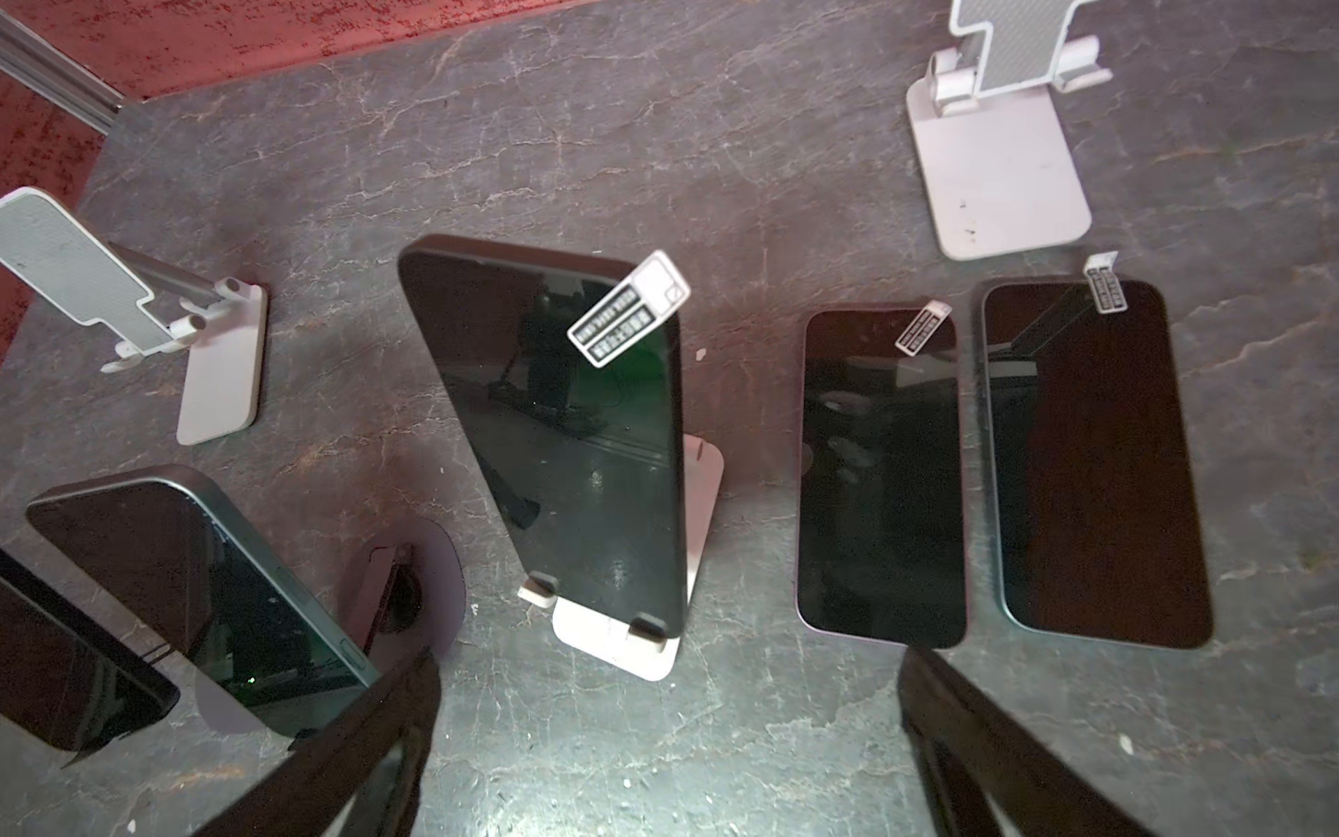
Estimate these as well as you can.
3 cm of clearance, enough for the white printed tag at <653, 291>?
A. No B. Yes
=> B.
